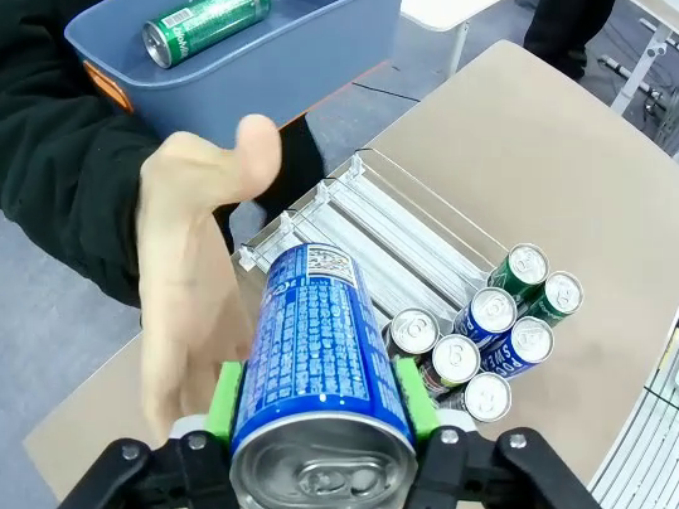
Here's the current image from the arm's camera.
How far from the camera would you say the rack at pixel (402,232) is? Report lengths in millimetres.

It's roughly 651 mm from the lens.

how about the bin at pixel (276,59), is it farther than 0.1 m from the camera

yes

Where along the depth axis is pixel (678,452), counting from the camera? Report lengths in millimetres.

Pixel (678,452) sits about 631 mm away.

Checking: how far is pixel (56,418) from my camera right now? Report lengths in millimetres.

Roughly 505 mm.

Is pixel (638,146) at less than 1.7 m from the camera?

yes

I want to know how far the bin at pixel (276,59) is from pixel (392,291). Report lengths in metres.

Approximately 0.365 m.

